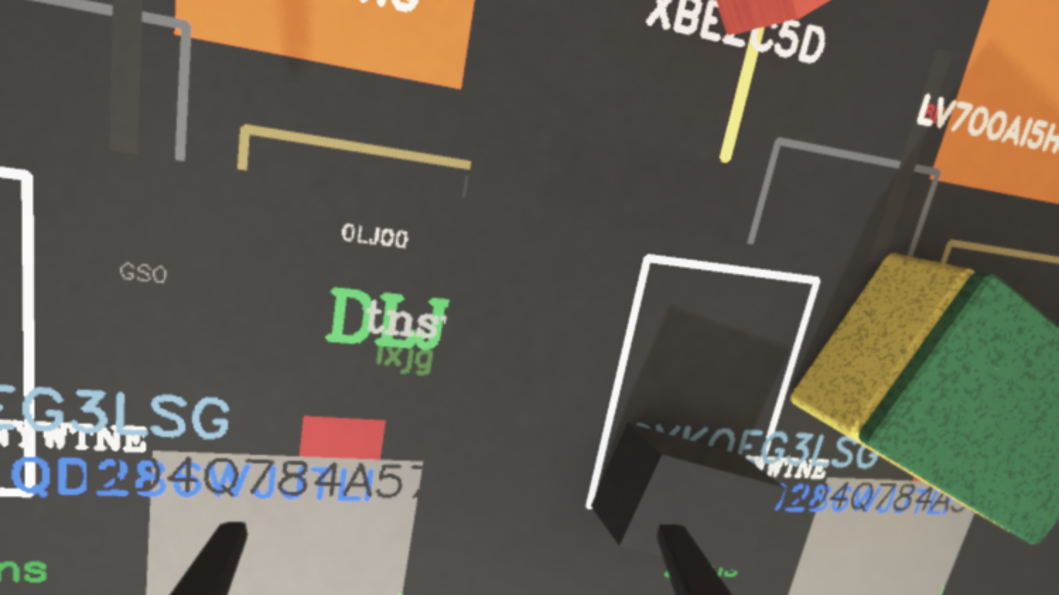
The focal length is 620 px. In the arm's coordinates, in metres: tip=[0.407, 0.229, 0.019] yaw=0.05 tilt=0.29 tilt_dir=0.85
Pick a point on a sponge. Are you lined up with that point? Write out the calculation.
Sponge: pixel (949, 389)
Going straight down, the gripper lands at: (412, 409)
Offset right in the image ~ 0.160 m
Offset up in the image ~ 0.009 m
Image right, in the arm's axes = (cos(yaw), sin(yaw)) = (cos(0.05), sin(0.05)) = (0.999, 0.050)
Image up, in the arm's axes = (-sin(yaw), cos(yaw)) = (-0.050, 0.999)
Move = offset right * image right + offset up * image up = 0.160 * (0.999, 0.050) + 0.009 * (-0.050, 0.999) = (0.159, 0.017) m
Target = tip + move = (0.407, 0.229) + (0.159, 0.017) = (0.566, 0.246) m
Distance to move = sqrt(0.159**2 + 0.017**2) = 0.160 m
Lined up (within 0.02 m)? 0.160 >= 0.02, so no
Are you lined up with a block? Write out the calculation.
Block: pixel (685, 495)
Going straight down, the gripper lands at: (412, 409)
Offset right in the image ~ 0.084 m
Offset up in the image ~ -0.026 m
Image right, in the arm's axes = (cos(yaw), sin(yaw)) = (cos(0.05), sin(0.05)) = (0.999, 0.050)
Image up, in the arm's axes = (-sin(yaw), cos(yaw)) = (-0.050, 0.999)
Move = offset right * image right + offset up * image up = 0.084 * (0.999, 0.050) + (-0.026) * (-0.050, 0.999) = (0.085, -0.022) m
Target = tip + move = (0.407, 0.229) + (0.085, -0.022) = (0.492, 0.207) m
Distance to move = sqrt(0.085**2 + (-0.022)**2) = 0.088 m
Lined up (within 0.02 m)? 0.088 >= 0.02, so no
